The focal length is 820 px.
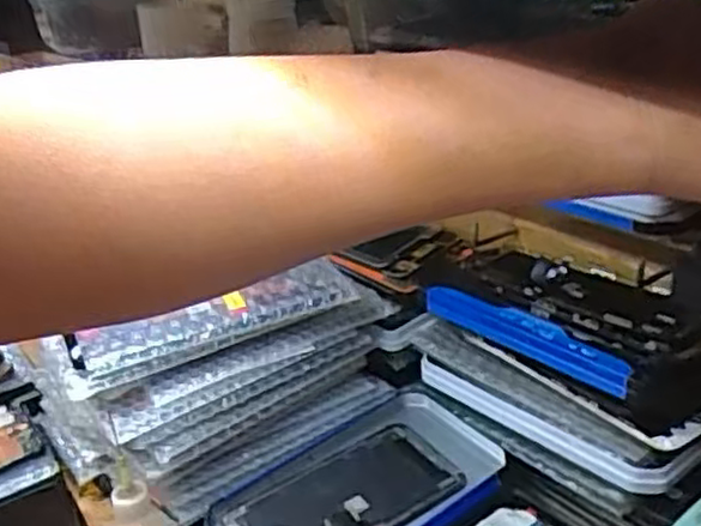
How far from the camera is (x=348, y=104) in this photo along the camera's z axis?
0.842 ft

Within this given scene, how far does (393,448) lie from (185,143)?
0.33 m

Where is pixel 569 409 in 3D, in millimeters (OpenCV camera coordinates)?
(127, 85, 480)

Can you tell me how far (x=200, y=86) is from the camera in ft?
0.85

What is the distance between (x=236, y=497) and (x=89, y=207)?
0.972 feet

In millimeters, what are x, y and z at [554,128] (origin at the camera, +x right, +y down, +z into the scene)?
(63, -42, 258)

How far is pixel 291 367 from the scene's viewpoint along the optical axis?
51.1 cm

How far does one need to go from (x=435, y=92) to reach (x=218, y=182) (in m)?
0.07

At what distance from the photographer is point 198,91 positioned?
0.26m

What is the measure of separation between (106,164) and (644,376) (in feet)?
1.01

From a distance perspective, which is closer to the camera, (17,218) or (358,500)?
(17,218)

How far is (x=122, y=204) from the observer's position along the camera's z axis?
239 mm

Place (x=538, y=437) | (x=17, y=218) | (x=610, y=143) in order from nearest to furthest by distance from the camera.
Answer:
(x=17, y=218) → (x=610, y=143) → (x=538, y=437)

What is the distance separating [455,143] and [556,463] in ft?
0.97

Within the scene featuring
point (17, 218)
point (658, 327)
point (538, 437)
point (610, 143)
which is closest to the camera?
point (17, 218)

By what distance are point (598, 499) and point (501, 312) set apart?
4.74 inches

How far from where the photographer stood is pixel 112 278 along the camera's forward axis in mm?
251

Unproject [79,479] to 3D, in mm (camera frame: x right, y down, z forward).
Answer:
(-186, 149, 550)

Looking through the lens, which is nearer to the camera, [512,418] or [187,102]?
[187,102]

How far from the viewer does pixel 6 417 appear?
585 millimetres

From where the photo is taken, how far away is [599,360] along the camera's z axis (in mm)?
448

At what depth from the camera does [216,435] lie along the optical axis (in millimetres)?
480

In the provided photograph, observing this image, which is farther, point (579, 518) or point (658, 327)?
point (579, 518)
